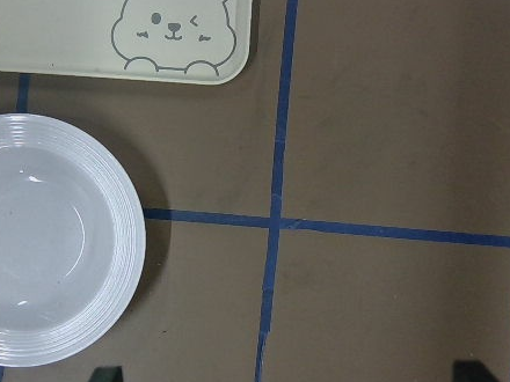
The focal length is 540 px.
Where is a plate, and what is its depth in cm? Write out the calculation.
Position in the image: (19, 227)
Opposite edges: (18, 115), (18, 365)
Size in the image = 365 - 115 = 250 px
Real size: about 22.0 cm
Depth = focal length * real size / size in the image = 540 * 22.0 / 250 = 47.5 cm
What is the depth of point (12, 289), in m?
0.497
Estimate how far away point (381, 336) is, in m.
0.504
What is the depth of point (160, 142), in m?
0.505
